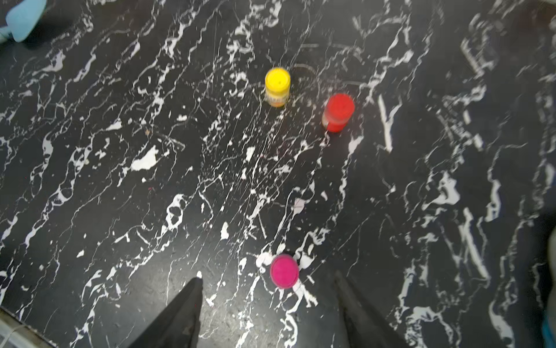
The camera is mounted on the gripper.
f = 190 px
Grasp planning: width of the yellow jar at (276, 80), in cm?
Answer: Approx. 3.1 centimeters
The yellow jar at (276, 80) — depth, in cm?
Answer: Approx. 25.0 centimeters
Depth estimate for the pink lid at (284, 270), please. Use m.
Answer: Approx. 0.219 meters
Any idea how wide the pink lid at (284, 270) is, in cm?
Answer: Approx. 3.2 centimeters
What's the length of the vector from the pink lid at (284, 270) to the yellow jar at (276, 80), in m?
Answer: Approx. 0.216 meters
